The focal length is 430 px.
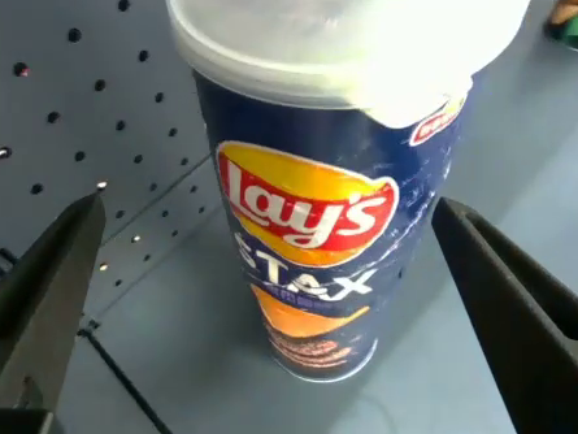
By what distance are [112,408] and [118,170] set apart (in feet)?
0.45

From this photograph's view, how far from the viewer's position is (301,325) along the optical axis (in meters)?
0.16

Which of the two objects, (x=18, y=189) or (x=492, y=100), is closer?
(x=18, y=189)

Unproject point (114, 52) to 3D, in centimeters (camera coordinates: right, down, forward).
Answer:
(-7.9, -7.4, 18.6)

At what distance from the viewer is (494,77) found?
14.75 inches

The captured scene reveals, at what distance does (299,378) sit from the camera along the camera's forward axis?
0.24 m

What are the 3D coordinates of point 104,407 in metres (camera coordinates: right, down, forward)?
(-0.108, 0.111, 0.234)

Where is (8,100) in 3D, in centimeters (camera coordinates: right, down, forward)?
(-11.2, -4.7, 15.9)

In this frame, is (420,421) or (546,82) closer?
(420,421)

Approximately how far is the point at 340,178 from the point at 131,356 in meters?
0.21

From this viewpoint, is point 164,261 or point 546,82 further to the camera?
point 546,82

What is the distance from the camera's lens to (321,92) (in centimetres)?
8.0

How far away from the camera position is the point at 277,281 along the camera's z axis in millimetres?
139

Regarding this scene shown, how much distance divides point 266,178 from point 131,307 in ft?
0.67

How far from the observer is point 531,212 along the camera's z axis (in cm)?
29.4

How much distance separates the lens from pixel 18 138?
170 millimetres

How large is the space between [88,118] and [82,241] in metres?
0.11

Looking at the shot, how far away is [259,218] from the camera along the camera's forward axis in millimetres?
117

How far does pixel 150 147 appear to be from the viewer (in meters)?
0.23

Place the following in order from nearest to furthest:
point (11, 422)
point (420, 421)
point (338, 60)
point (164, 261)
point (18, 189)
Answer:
1. point (11, 422)
2. point (338, 60)
3. point (18, 189)
4. point (420, 421)
5. point (164, 261)

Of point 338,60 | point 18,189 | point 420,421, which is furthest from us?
point 420,421

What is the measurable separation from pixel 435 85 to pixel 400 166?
2.1 centimetres

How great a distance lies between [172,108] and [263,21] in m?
0.16
